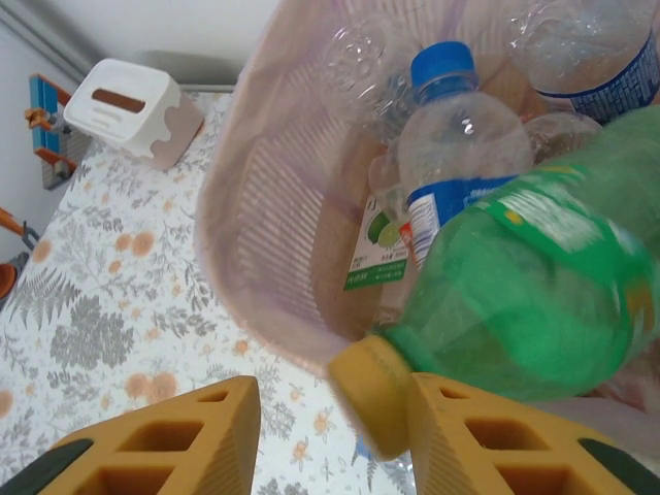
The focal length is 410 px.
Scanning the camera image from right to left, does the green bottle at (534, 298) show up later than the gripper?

no

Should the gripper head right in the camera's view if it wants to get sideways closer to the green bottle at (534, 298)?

yes

